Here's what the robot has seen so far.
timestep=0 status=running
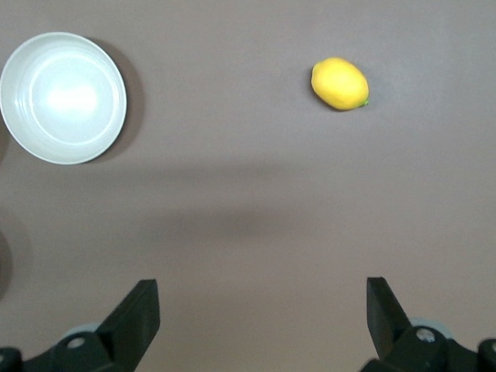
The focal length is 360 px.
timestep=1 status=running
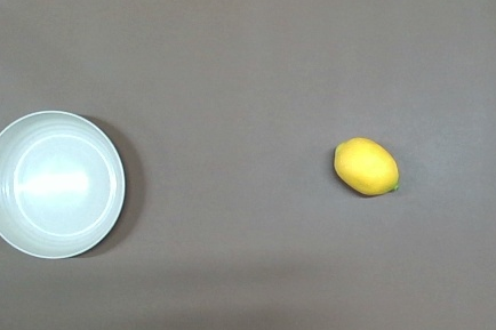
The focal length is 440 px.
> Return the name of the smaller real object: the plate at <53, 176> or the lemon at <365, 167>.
lemon
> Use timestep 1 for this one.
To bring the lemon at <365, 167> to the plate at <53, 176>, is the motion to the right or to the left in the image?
left
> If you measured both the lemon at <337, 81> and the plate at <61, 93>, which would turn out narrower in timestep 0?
lemon
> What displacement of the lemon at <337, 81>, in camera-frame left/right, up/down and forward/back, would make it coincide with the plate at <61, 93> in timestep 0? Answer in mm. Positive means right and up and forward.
[-423, -4, 59]
